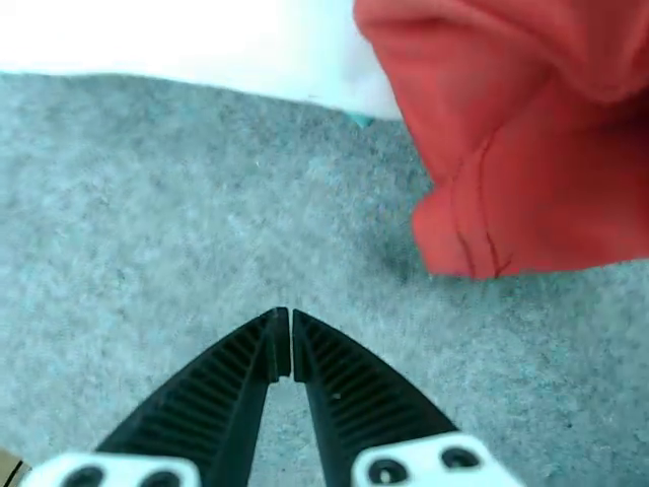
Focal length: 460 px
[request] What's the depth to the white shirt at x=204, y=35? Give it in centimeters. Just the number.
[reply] 13.8
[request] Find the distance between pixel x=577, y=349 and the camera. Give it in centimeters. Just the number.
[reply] 18.9
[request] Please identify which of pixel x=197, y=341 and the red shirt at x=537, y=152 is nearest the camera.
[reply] red shirt at x=537, y=152
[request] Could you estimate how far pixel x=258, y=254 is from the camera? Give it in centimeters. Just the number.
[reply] 17.0
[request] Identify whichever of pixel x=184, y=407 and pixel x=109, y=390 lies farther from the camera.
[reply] pixel x=109, y=390
